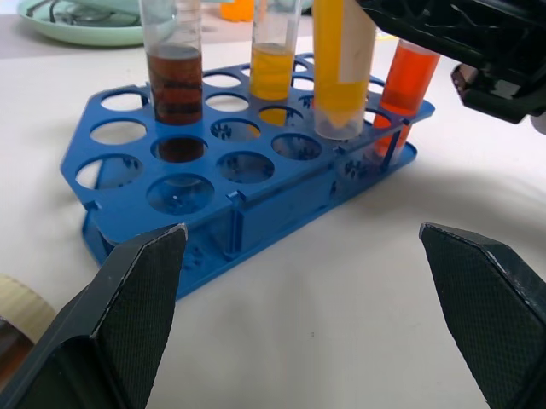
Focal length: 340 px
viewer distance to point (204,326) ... 0.146 m.
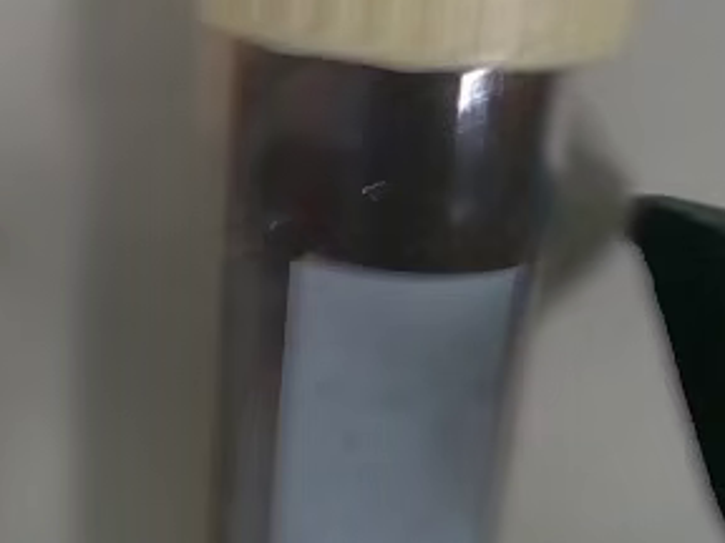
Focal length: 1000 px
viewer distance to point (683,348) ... 0.098 m.
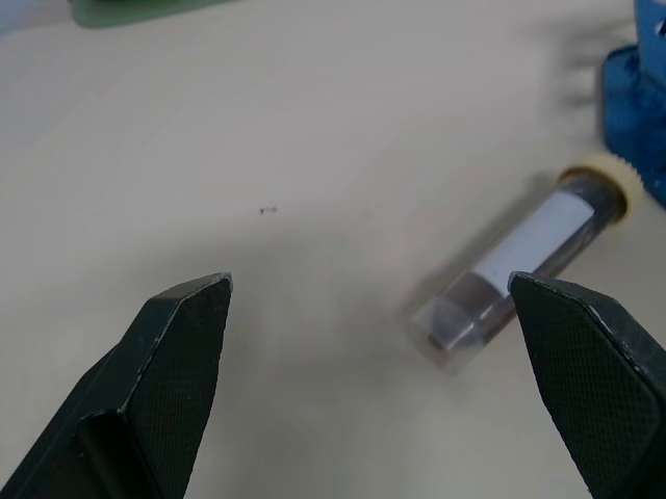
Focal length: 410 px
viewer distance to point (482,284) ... 0.160 m.
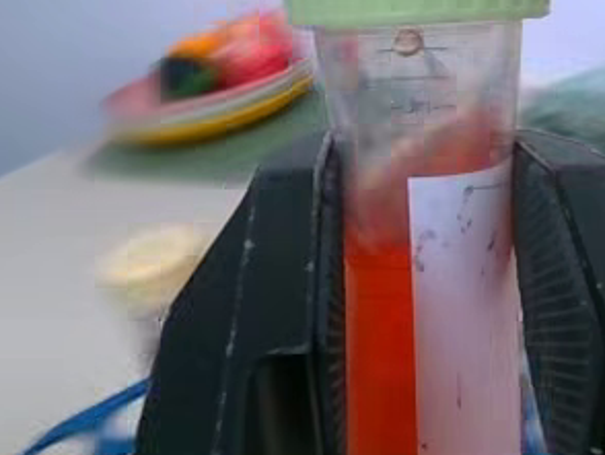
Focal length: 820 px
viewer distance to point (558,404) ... 0.078 m.
